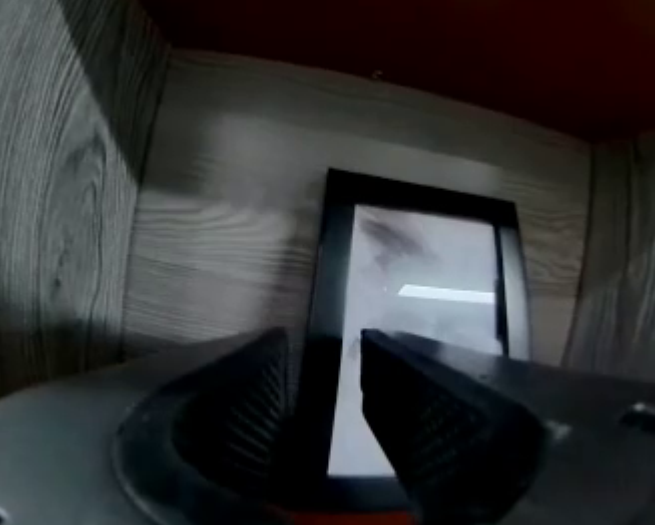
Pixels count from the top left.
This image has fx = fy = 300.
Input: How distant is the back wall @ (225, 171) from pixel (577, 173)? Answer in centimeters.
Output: roughly 23.6 cm
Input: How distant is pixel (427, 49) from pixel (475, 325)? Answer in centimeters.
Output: roughly 13.5 cm
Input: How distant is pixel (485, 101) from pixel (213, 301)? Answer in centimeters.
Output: roughly 19.3 cm
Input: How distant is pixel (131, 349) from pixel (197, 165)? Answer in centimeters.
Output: roughly 11.6 cm
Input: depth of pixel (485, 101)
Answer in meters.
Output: roughly 0.148 m
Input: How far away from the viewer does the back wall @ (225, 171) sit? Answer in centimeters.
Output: roughly 15.1 cm
